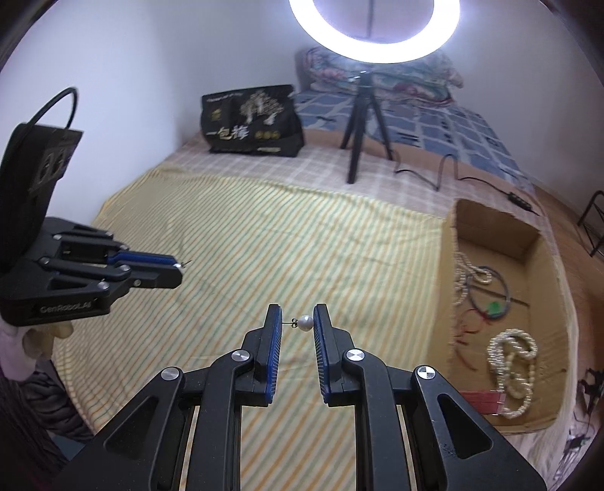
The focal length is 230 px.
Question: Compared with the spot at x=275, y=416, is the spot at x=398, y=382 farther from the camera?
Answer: No

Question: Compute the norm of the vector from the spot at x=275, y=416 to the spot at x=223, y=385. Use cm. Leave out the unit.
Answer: 14.4

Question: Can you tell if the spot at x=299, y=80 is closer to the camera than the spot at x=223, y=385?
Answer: No

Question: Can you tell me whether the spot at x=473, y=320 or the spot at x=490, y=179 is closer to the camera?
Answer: spot at x=473, y=320

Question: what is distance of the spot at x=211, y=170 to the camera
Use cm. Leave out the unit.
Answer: 43.6

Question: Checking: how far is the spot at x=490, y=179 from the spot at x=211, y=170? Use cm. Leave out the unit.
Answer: 62.1

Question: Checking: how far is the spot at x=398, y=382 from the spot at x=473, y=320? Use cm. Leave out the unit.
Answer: 20.4

